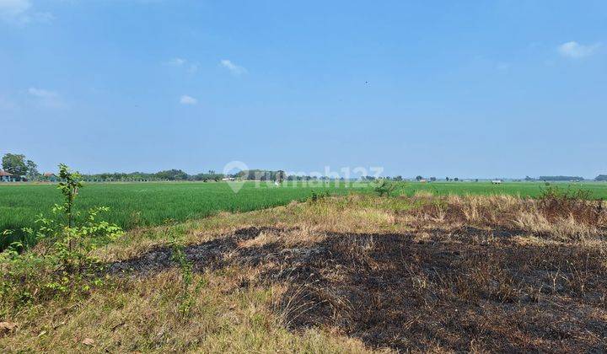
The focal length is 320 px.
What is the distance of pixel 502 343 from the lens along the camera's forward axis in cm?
315

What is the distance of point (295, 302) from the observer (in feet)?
13.5

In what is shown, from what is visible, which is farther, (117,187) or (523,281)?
(117,187)

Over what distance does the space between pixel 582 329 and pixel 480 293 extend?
3.62ft

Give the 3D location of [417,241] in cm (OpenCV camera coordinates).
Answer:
(276, 156, 767)

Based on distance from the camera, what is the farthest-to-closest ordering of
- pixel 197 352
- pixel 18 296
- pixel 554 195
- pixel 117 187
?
pixel 117 187 > pixel 554 195 > pixel 18 296 > pixel 197 352

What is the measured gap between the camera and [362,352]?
303cm

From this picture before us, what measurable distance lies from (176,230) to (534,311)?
315 inches

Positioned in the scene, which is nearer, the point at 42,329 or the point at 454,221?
the point at 42,329

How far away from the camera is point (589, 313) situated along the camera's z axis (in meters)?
3.80

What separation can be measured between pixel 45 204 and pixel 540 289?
24.3 meters

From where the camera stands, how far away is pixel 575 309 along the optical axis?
12.8 feet

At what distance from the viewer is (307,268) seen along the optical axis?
216 inches

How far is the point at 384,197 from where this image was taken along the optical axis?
20.3m

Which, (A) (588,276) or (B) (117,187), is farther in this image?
(B) (117,187)

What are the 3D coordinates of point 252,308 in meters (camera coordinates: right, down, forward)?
(-0.61, 1.59, 3.83)

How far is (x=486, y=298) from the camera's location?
426 centimetres

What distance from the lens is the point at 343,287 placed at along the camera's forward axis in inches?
184

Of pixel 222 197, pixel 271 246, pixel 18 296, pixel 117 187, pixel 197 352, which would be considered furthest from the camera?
pixel 117 187

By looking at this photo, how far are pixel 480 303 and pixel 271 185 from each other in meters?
64.4

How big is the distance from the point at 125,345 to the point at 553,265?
21.9 ft

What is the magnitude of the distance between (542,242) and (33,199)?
30.4 m

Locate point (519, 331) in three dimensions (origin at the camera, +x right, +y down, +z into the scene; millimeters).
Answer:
(2280, 1631, 3352)
